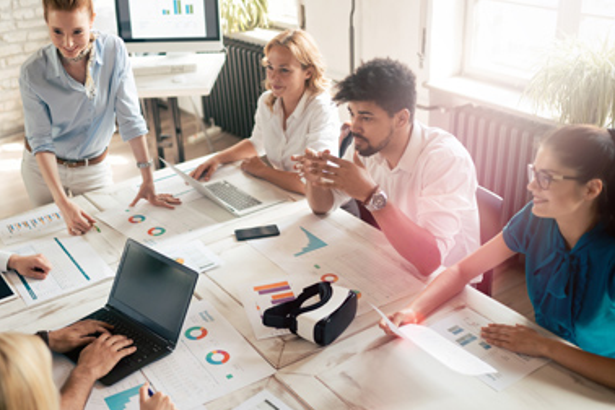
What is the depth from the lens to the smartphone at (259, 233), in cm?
233.0
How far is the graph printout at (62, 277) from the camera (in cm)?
220.5
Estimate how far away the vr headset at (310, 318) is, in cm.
177.6
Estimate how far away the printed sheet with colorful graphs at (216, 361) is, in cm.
171.1
